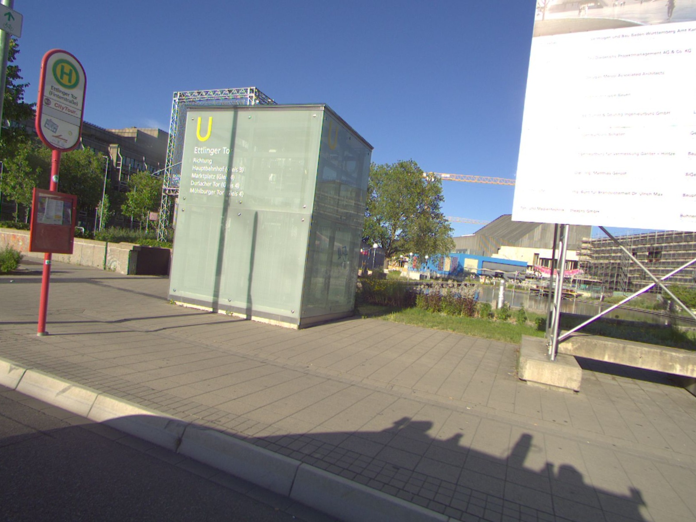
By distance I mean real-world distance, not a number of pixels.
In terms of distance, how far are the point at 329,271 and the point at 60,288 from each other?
20.9 feet

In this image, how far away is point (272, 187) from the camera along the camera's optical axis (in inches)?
337

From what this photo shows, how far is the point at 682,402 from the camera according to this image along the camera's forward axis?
6260mm

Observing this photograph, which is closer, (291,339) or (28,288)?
(291,339)

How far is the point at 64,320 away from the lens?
6.61 m

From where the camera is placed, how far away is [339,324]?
940 cm

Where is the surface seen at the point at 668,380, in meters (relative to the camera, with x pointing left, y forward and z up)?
(-5.65, 7.60, -2.03)

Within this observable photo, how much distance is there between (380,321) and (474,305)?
4036mm

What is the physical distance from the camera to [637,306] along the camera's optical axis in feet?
140

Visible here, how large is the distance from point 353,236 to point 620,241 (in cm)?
542

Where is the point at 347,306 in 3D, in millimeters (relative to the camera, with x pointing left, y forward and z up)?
(19, 10297, -1064)

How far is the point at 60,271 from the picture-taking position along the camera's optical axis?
13164mm

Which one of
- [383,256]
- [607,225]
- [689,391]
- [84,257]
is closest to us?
[607,225]

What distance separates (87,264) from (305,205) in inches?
423

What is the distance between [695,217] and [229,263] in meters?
7.71

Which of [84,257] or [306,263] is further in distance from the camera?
[84,257]

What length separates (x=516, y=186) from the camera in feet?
20.9

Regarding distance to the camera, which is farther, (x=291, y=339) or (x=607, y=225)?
(x=291, y=339)

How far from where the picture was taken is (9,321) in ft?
19.6

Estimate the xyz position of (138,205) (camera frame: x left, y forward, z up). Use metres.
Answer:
(22.11, 45.02, 5.57)

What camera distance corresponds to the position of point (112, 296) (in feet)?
31.9

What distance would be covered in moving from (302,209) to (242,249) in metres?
1.54

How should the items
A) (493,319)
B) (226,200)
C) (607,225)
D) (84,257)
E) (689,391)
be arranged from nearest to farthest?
(607,225) < (689,391) < (226,200) < (493,319) < (84,257)
